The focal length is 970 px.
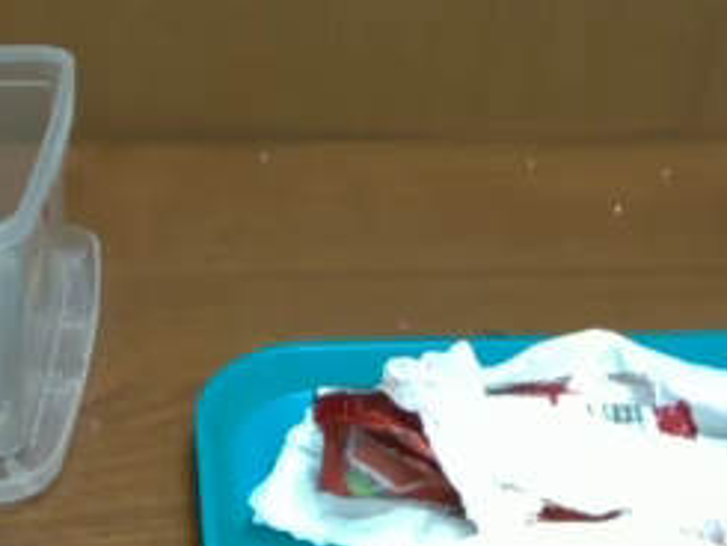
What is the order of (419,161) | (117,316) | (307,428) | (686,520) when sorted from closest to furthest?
(686,520), (307,428), (117,316), (419,161)

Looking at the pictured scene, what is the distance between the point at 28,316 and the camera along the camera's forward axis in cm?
32.3

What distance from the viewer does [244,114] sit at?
60.6cm

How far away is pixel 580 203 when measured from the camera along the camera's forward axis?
569 millimetres

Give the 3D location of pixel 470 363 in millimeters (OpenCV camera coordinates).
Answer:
(38, 33, 367)

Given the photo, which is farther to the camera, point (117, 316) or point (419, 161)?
point (419, 161)

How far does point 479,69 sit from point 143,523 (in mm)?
389

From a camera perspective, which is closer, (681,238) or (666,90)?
(681,238)

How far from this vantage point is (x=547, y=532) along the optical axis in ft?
0.974

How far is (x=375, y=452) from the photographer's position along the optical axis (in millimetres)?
320

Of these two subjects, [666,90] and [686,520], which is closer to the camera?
[686,520]

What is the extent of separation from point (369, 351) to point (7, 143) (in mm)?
194

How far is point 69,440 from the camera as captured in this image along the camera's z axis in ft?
1.159

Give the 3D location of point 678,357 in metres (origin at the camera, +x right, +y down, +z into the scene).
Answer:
(0.128, 0.035, 0.426)

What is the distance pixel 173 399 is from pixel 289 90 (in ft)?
0.907

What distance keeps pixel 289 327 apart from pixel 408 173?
0.184 metres

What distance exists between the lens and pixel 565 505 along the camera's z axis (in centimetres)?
31.9

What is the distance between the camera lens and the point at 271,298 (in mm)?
456

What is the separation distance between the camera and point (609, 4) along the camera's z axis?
1.994 feet

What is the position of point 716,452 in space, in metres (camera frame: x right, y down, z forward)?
(0.113, 0.059, 0.336)

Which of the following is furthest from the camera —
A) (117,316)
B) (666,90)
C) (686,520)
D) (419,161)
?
(666,90)

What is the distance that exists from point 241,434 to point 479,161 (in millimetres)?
301

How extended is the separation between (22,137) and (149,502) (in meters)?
0.192
